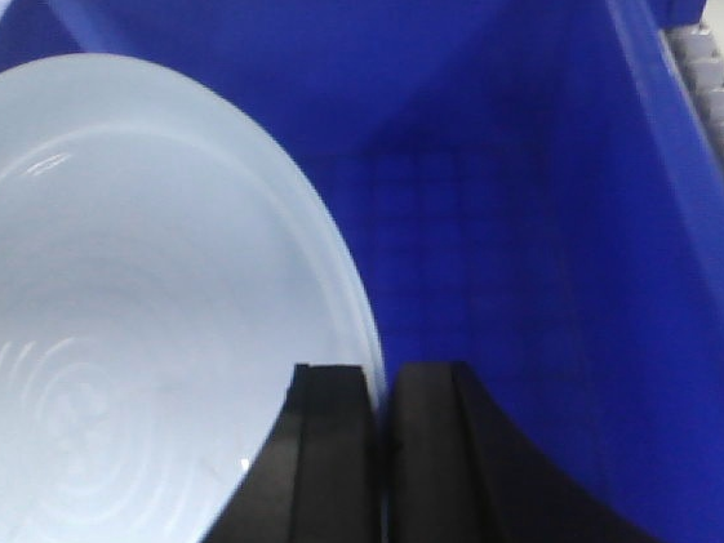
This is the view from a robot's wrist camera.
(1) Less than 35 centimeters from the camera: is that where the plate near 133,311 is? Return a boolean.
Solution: True
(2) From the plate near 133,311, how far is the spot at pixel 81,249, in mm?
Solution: Around 22 millimeters.
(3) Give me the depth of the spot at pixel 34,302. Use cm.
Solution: Around 16.8 centimeters.
